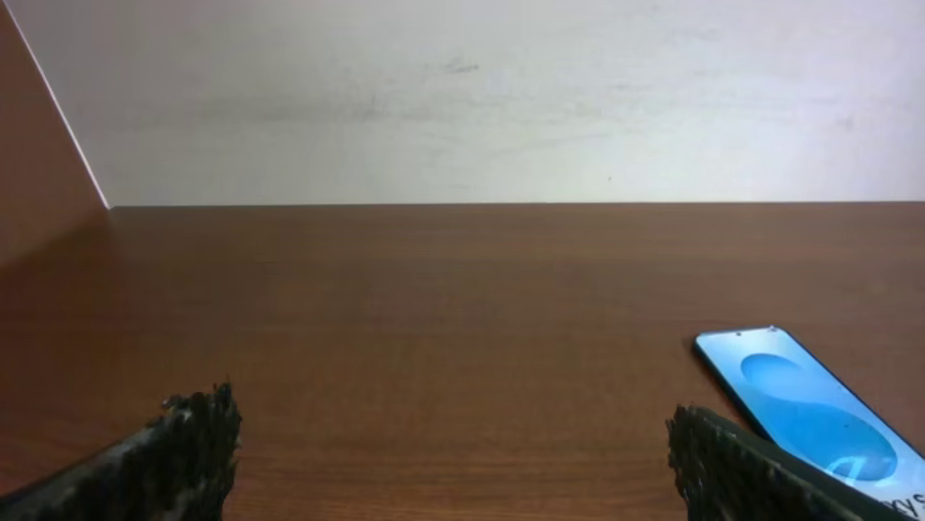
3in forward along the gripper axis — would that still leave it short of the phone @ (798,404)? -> yes
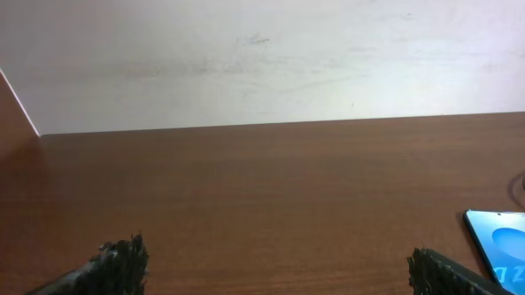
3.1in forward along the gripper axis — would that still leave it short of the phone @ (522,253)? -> yes
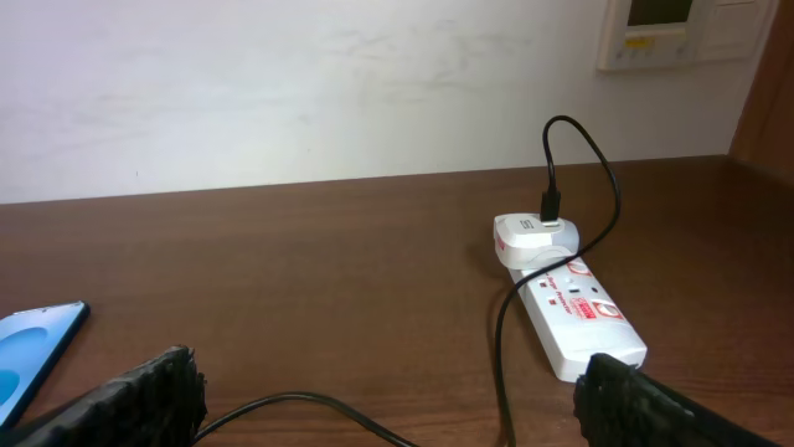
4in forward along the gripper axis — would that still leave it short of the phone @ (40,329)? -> yes
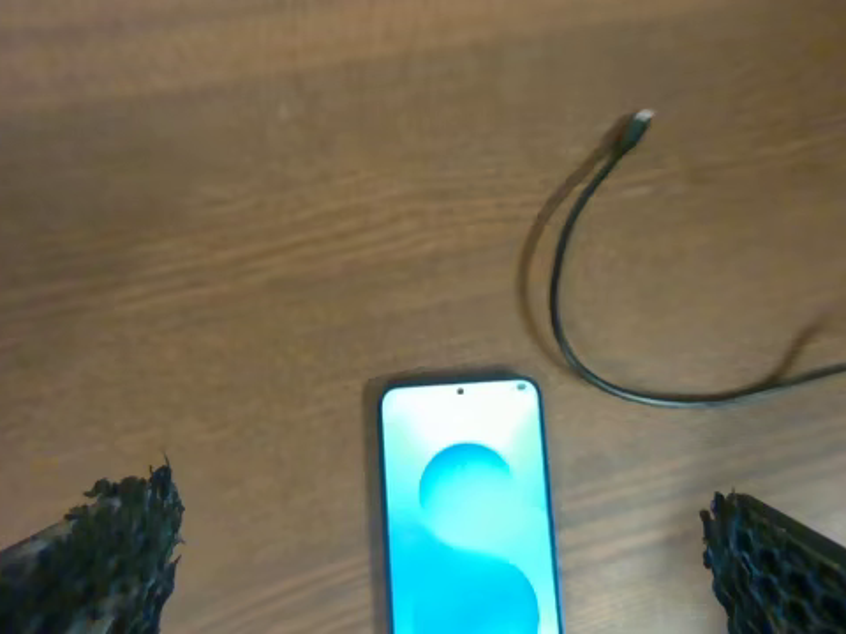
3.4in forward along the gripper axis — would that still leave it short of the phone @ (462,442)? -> yes
